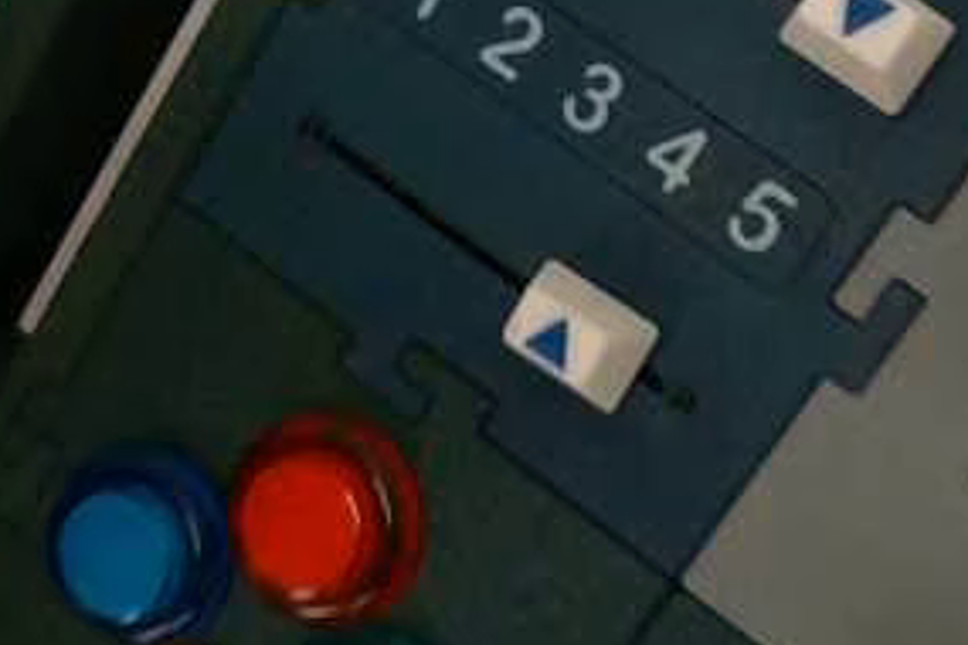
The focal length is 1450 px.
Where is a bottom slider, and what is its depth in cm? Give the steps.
Location: (585, 337)
Opposite edges: (519, 295), (638, 375)
Span in the image = sqrt((638 - 519)**2 + (375 - 295)**2) = 143 px
Real span ~ 2.0 cm
Depth = focal length * real span / span in the image = 1450 * 2.0 / 143 = 20.3 cm
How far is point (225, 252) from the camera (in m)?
0.224
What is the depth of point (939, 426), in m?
0.199
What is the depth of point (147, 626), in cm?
22.8
